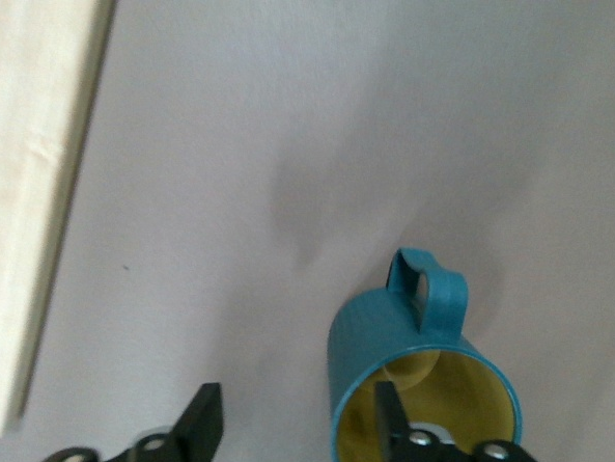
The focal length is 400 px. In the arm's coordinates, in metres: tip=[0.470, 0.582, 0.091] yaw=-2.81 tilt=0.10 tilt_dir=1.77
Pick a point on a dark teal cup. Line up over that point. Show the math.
Dark teal cup: at (395, 332)
Spot straight below the gripper: (308, 314)
Error right in the picture ≈ 0.041 m
Error up in the picture ≈ 0.022 m (measured parallel to the ground, though from here the point appears below the landing spot)
Picture right, in the arm's axes = (cos(yaw), sin(yaw)) = (cos(-2.81), sin(-2.81)) = (-0.946, -0.326)
Picture up, in the arm's axes = (-sin(yaw), cos(yaw)) = (0.326, -0.946)
Move = error right × picture right + error up × picture up = 0.041 × (-0.946, -0.326) + 0.022 × (0.326, -0.946) = (-0.032, -0.034) m
Goal = tip + move = (0.470, 0.582) + (-0.032, -0.034) = (0.438, 0.548) m
Distance to move = √((-0.032)² + (-0.034)²) = 0.047 m
Lined up before the move (within 0.02 m)? 0.047 ≥ 0.02, so no
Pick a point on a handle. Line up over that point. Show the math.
Handle: at (443, 314)
Spot straight below the gripper: (308, 314)
Error right in the picture ≈ 0.058 m
Error up in the picture ≈ 0.034 m
Picture right, in the arm's axes = (cos(yaw), sin(yaw)) = (cos(-2.81), sin(-2.81)) = (-0.946, -0.326)
Picture up, in the arm's axes = (-sin(yaw), cos(yaw)) = (0.326, -0.946)
Move = error right × picture right + error up × picture up = 0.058 × (-0.946, -0.326) + 0.034 × (0.326, -0.946) = (-0.044, -0.051) m
Goal = tip + move = (0.470, 0.582) + (-0.044, -0.051) = (0.426, 0.531) m
Distance to move = √((-0.044)² + (-0.051)²) = 0.067 m
Lined up before the move (within 0.02 m)? 0.067 ≥ 0.02, so no
